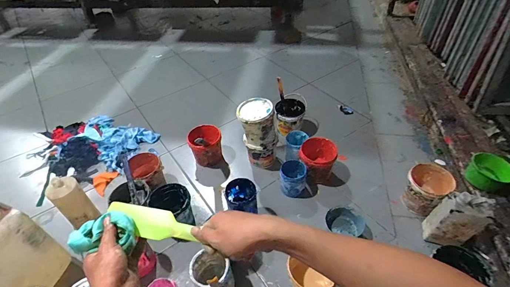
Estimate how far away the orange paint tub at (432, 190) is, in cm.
92.4
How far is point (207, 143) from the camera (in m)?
1.07
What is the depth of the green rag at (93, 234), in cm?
45.2
